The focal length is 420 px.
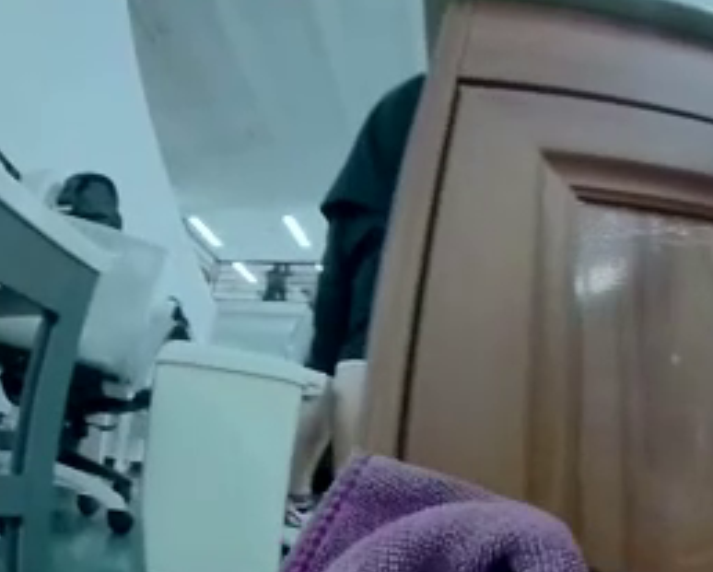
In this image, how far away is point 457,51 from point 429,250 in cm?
10.0

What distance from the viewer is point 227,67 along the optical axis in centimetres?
696.4

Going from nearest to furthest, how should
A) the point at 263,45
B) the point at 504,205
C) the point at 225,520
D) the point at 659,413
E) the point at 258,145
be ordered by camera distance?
1. the point at 659,413
2. the point at 504,205
3. the point at 225,520
4. the point at 263,45
5. the point at 258,145

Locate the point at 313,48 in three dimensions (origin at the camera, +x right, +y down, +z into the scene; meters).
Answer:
(-0.827, -3.530, 6.441)

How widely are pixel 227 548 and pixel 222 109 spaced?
809.1 centimetres

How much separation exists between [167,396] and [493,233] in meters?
0.757

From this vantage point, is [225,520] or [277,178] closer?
[225,520]

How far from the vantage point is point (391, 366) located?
132 mm

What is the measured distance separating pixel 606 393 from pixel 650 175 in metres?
0.092

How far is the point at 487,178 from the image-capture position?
149 mm

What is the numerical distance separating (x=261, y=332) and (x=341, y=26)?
475.4 cm

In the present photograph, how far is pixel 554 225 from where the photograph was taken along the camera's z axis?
0.141 meters

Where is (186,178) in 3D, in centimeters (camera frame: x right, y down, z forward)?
(-330.0, -206.4, 864.7)

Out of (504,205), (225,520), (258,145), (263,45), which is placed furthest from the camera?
(258,145)

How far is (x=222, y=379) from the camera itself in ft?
2.551

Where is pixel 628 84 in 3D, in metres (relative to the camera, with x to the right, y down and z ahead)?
(0.111, -0.098, 0.156)

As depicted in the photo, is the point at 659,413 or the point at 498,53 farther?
the point at 498,53

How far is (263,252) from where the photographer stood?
8549 millimetres

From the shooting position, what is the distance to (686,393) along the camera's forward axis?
103 mm

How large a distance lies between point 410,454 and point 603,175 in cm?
12.5

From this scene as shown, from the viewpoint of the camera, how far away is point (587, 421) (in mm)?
111

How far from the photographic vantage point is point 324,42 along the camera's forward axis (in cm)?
633.4

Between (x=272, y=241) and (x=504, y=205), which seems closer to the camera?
(x=504, y=205)
